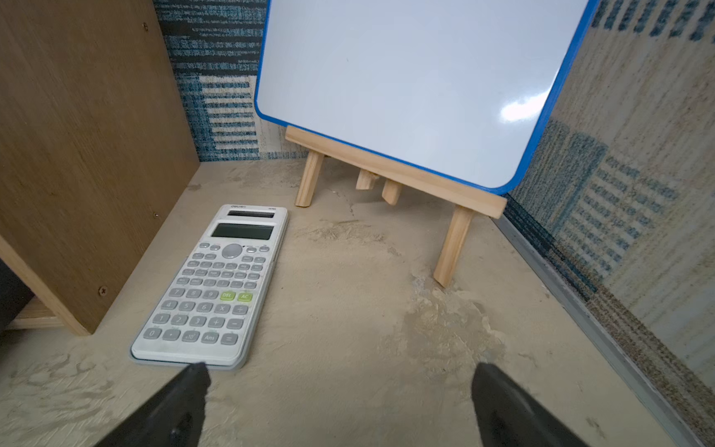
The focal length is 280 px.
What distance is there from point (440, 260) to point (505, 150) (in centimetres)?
10.1

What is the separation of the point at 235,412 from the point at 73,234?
6.55 inches

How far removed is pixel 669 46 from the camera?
0.786 ft

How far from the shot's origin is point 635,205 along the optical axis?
0.884 ft

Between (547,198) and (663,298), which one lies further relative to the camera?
(547,198)

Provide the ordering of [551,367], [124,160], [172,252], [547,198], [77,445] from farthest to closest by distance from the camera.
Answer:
[547,198], [172,252], [124,160], [551,367], [77,445]

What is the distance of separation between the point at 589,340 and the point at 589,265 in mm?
107

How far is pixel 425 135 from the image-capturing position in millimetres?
243

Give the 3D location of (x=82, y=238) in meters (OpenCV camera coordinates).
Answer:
(-0.207, 0.010, 0.197)

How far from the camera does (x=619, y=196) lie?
28.2 cm

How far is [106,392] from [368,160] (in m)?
0.255

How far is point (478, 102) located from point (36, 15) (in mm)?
303

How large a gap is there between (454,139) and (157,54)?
1.082ft

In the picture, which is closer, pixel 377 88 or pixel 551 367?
pixel 551 367

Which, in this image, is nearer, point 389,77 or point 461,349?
point 461,349

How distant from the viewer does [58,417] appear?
0.542 feet

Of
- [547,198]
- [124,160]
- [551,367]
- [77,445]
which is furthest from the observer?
[547,198]

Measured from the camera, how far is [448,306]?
25.3 centimetres

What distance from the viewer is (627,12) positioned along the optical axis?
0.874ft

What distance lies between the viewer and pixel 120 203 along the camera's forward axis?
0.236 metres

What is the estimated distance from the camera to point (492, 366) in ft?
0.303

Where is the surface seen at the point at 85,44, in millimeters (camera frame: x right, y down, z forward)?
(-208, -127, 200)

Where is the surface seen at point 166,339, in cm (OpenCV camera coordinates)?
(-13.8, 7.8, 19.3)
